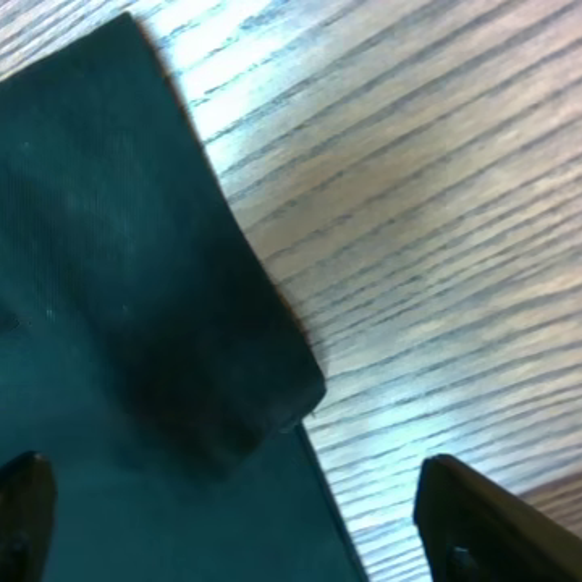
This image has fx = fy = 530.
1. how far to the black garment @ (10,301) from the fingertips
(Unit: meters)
0.120 m.
